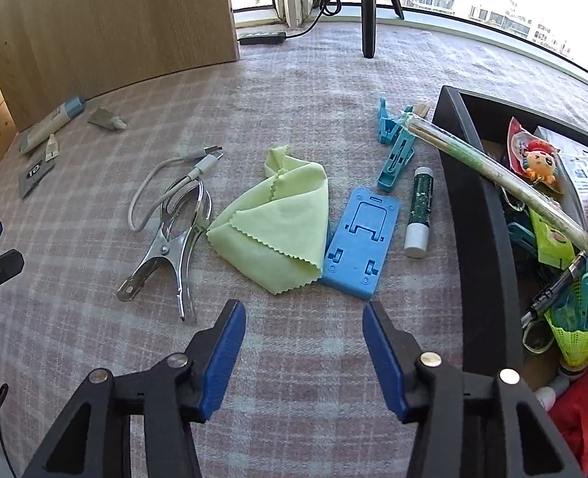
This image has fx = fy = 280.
Judging from the image, how far is the point at (x=210, y=8) from the point at (x=391, y=269)? In centimeters, please. A rough figure will do. around 35 cm
What's the camera depth reading for the point at (x=175, y=182)? In centimeters, please. A rough figure will do. around 22 cm
Measure how far the point at (x=175, y=182) and the point at (x=283, y=445) are from each other. In centimeters, please. A rough figure will do. around 21 cm
Give an estimate of the distance between the point at (x=400, y=286) and the point at (x=440, y=99). In centimeters, please. A rough figure will do. around 16 cm
